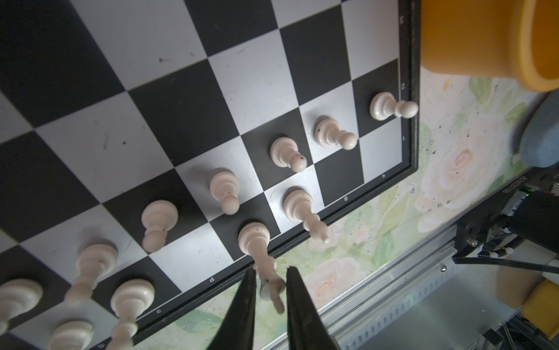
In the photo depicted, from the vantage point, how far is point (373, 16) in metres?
0.11

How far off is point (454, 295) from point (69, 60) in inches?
20.83

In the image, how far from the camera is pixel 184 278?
0.396 ft

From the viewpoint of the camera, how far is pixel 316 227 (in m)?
0.10

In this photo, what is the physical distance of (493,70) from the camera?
104 millimetres

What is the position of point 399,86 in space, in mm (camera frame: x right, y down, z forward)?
(83, -50, 128)

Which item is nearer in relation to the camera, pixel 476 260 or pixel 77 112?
pixel 77 112

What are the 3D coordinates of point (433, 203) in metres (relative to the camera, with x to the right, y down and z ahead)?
(0.186, 0.038, 0.226)

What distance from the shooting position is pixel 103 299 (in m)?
0.11

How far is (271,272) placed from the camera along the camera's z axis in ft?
0.31

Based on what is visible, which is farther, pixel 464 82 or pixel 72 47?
pixel 464 82

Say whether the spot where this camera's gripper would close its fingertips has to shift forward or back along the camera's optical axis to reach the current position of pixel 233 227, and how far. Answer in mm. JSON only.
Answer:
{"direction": "forward", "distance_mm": 26}

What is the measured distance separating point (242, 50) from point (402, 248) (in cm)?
26.4

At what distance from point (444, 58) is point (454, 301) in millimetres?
425

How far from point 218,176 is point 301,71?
6.7cm

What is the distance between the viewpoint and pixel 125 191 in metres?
0.09

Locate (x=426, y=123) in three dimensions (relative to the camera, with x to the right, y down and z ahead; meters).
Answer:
(0.139, -0.038, 0.178)

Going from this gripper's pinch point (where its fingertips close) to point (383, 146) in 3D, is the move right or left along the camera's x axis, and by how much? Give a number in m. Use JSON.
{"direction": "right", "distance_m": 0.080}

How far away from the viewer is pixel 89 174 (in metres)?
0.09

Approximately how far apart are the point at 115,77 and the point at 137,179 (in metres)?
0.04

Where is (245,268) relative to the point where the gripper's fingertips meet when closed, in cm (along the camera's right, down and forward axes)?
(-1.7, 1.2, 3.9)

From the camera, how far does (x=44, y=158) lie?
0.259 feet

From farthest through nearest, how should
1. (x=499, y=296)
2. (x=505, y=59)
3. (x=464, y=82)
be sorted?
(x=499, y=296), (x=464, y=82), (x=505, y=59)

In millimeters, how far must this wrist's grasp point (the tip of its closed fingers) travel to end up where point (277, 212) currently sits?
42

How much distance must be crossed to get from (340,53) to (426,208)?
20.9cm

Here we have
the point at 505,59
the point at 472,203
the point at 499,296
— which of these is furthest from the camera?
the point at 499,296

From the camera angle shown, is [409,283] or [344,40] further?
[409,283]
